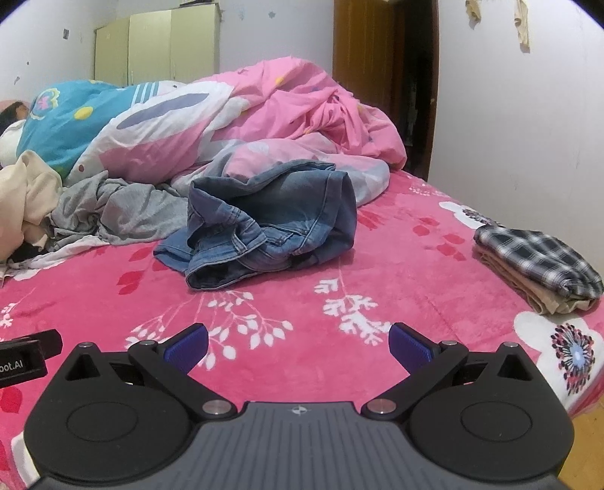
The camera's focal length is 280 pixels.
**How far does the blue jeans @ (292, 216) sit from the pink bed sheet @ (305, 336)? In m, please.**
0.195

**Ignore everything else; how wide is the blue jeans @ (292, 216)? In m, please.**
0.138

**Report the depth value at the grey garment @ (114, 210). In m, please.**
0.522

